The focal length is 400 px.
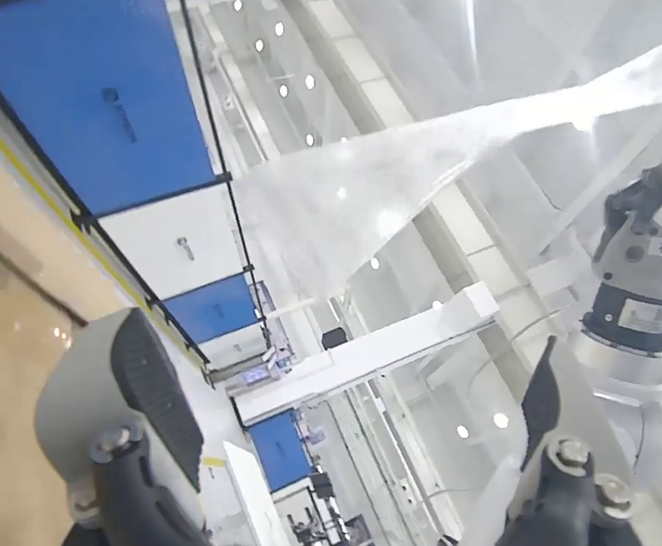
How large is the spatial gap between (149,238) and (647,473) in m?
3.464

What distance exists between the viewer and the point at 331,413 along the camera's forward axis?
6478 mm

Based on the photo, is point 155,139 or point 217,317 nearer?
point 155,139

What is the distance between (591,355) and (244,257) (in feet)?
12.285

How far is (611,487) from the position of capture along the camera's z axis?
0.071 m

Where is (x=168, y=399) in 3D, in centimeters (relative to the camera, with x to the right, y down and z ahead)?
(-4.0, 3.1, 9.6)

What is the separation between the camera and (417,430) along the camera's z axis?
620.3cm

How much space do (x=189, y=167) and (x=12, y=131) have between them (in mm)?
987

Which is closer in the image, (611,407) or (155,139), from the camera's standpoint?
(611,407)

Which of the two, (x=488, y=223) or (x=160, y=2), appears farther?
(x=488, y=223)

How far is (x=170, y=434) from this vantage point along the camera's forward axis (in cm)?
8.7

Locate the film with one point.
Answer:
(473, 155)

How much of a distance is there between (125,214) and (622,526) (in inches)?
131.75

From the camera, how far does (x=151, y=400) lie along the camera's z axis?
0.290 ft

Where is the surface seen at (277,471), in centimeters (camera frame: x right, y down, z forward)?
(-78.8, 287.6, 548.4)

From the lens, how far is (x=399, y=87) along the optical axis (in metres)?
5.691

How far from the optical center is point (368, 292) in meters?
6.564

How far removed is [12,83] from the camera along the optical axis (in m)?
2.064
